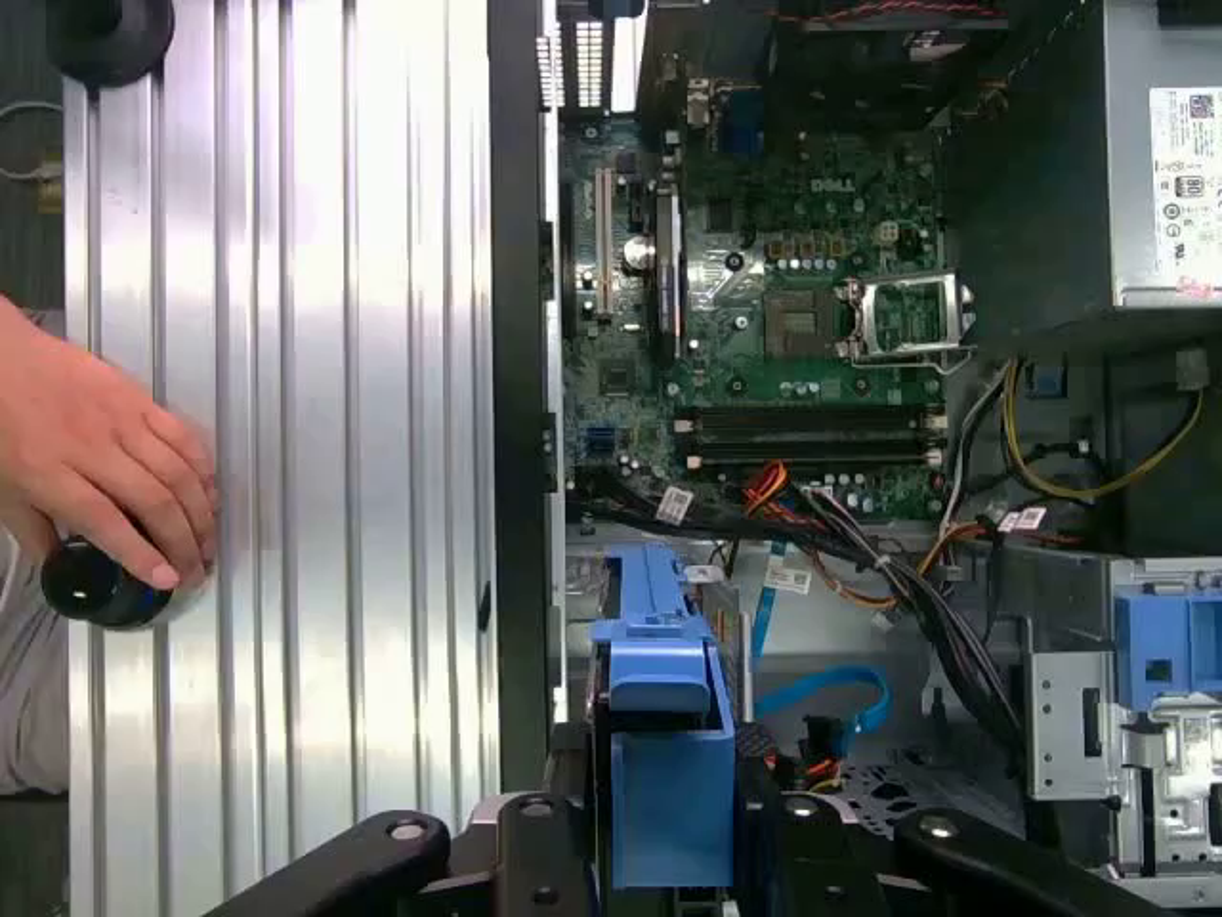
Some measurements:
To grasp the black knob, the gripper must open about 34 mm.
